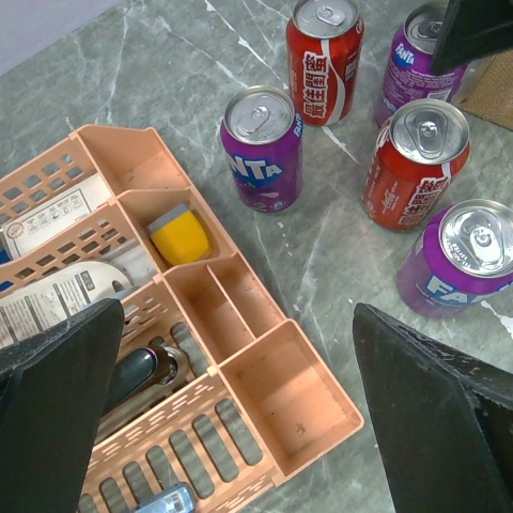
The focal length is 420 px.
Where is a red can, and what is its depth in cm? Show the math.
Pixel: (325, 29)
Opposite edges: (289, 62), (358, 62)
Apparent span = 358 - 289 = 69 px
Actual span ≈ 6.0 cm
Depth = focal length * actual span / apparent span = 420 * 6.0 / 69 = 36.5 cm
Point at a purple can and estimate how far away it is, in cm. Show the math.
Pixel: (261, 128)
Opposite edges: (224, 148), (300, 149)
Apparent span = sqrt((300 - 224)^2 + (149 - 148)^2) = 76 px
Actual span ≈ 5.9 cm
Depth = focal length * actual span / apparent span = 420 * 5.9 / 76 = 32.6 cm
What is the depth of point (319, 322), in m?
0.375
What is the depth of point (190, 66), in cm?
48.7
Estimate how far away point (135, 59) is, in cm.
50.3
